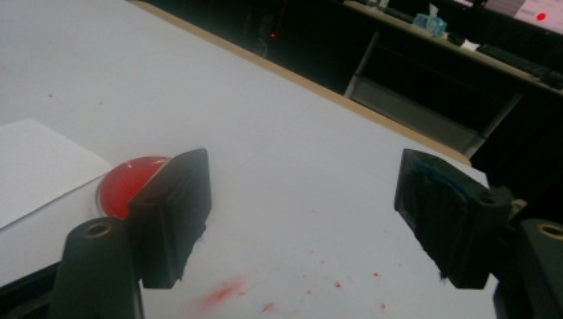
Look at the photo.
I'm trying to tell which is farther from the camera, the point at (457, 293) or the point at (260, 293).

The point at (457, 293)

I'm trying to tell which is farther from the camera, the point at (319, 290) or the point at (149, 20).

The point at (149, 20)

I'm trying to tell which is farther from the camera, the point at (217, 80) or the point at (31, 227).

The point at (217, 80)

